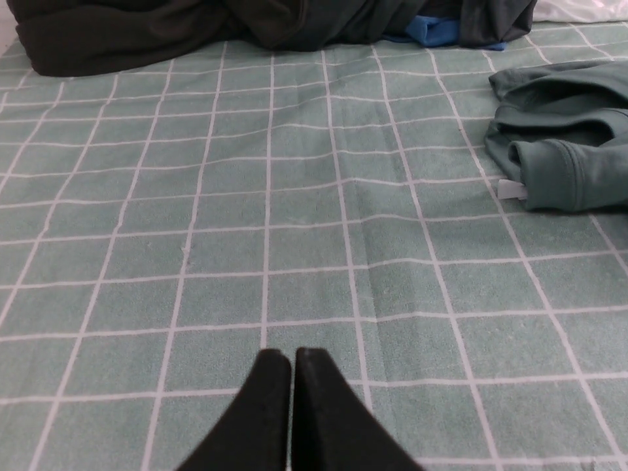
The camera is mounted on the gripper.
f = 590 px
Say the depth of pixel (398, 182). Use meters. 0.395 meters
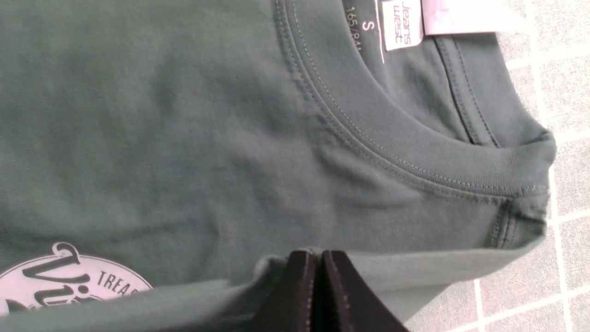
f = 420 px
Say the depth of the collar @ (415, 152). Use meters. 0.189 meters
